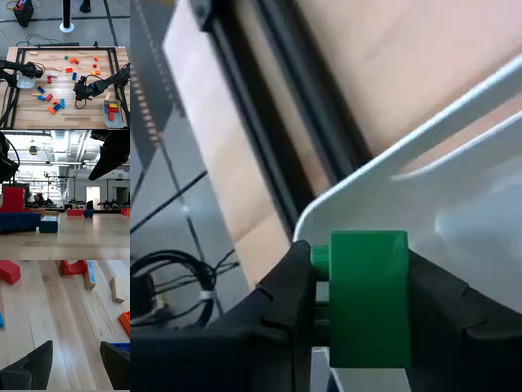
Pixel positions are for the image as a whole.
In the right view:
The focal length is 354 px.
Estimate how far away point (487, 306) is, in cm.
6.6
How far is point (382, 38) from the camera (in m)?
0.18
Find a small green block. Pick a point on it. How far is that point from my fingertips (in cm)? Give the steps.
Where the fingertips would meet: pixel (348, 261), depth: about 11.0 cm
Small green block: pixel (369, 296), depth: about 8.1 cm
Forward = object depth - fingertip depth = 8.1 - 11.0 = -2.9 cm
Right of the fingertips: about 0.2 cm
Down from the fingertips: about 0.3 cm
Straight-line distance = sqrt(forward^2 + right^2 + down^2) = sqrt((-2.9)^2 + 0.2^2 + 0.3^2) = 2.9 cm
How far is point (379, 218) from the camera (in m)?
0.17
